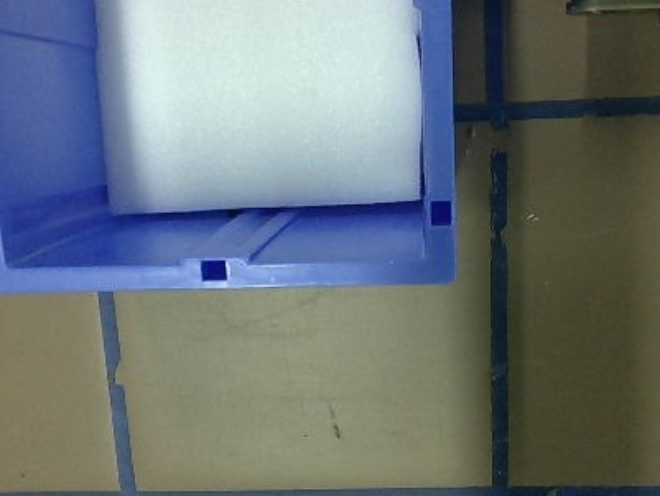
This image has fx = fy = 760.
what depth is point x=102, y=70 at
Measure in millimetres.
416
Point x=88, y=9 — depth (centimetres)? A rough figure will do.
41
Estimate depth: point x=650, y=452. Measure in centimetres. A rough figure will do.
45
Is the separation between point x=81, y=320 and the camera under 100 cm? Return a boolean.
True
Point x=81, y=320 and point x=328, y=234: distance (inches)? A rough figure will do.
8
